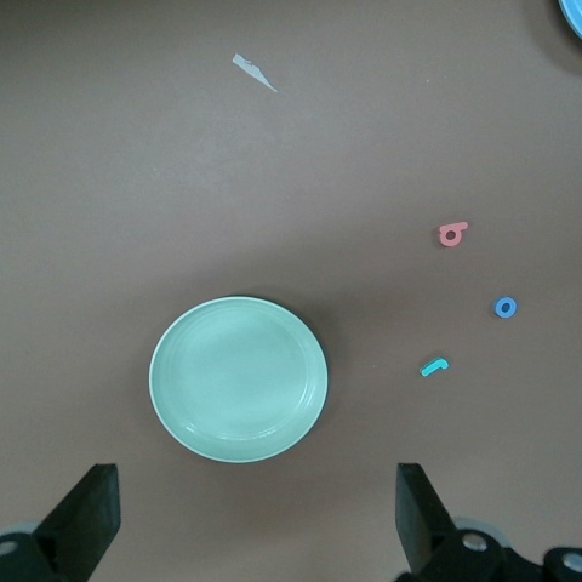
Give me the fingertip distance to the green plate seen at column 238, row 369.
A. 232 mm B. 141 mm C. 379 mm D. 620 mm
C
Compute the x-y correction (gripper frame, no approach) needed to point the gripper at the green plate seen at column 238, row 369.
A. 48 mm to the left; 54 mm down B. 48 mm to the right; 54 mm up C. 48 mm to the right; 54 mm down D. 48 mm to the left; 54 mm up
A
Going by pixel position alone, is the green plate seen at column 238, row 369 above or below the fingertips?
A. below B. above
B
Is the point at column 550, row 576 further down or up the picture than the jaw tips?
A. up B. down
B
